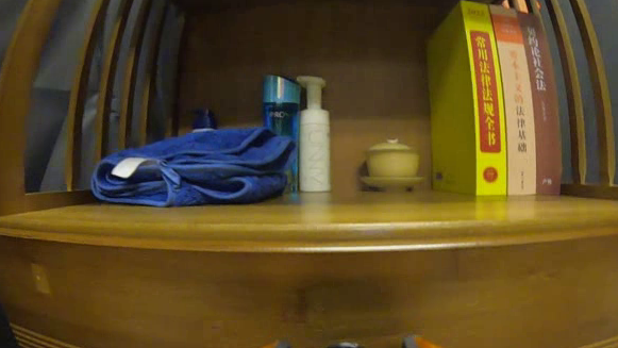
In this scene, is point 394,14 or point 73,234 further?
point 394,14

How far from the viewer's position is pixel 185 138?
0.394 meters

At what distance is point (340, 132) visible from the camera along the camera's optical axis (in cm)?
55.1

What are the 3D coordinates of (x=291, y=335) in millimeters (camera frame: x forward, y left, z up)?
(162, 11, -97)

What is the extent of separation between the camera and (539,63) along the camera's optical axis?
35.5 centimetres

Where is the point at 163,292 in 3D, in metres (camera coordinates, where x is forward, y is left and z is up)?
(0.170, 0.084, -0.074)

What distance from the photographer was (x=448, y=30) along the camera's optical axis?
0.425 m

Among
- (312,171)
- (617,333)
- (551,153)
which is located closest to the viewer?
(617,333)

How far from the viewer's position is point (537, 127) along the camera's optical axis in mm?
358

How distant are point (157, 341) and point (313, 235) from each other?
124 mm

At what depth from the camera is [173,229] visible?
0.576 feet

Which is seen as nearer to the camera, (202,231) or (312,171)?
(202,231)

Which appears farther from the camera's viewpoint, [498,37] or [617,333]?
[498,37]

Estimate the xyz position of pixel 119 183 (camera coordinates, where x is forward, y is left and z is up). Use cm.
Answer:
(31.0, 19.4, -0.8)

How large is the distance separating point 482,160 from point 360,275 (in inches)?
11.03

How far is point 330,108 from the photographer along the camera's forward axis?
1.818 ft

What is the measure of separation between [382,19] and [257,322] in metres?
0.585

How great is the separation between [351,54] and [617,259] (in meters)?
0.520

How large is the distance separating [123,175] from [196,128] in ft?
0.861

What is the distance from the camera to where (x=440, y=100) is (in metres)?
0.487

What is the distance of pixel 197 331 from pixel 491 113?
1.298 feet

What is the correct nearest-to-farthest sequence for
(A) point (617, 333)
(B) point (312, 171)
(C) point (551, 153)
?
1. (A) point (617, 333)
2. (C) point (551, 153)
3. (B) point (312, 171)

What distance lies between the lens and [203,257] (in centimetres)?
16.9
